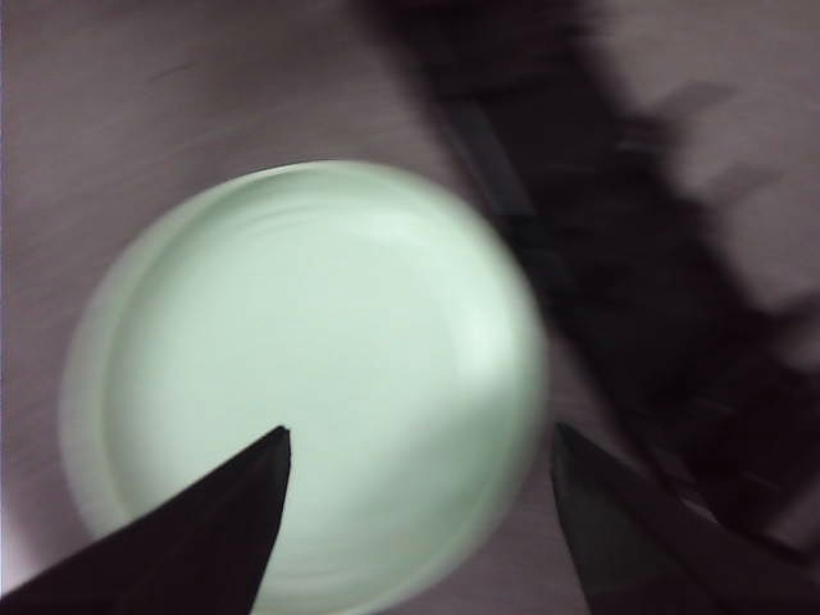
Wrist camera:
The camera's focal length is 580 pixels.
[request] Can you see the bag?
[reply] no
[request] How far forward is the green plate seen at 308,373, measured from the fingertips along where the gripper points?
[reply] 0.149 m
